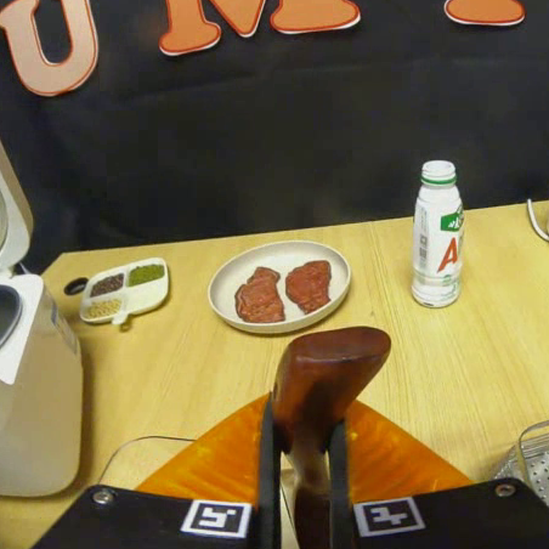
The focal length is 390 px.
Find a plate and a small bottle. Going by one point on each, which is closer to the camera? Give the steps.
Plate: at (279, 255), depth ≈ 62.4 cm
Small bottle: at (436, 215), depth ≈ 40.1 cm
Compare the depths: 40.1 < 62.4
Answer: small bottle
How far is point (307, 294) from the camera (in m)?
0.52
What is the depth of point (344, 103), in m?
0.65
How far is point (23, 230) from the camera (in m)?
0.38
